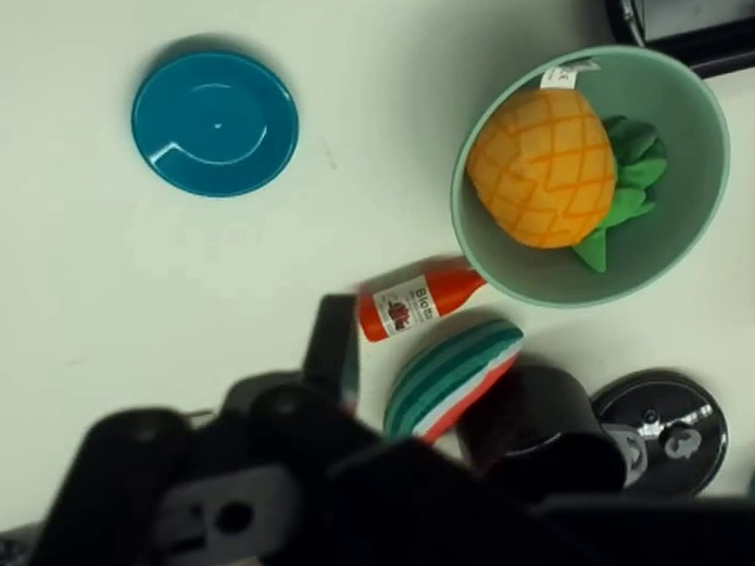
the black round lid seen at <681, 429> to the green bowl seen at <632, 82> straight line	30.4 centimeters
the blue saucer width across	9.8 centimeters
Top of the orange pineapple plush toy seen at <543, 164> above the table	9.7 centimeters
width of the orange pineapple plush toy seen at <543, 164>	8.8 centimeters
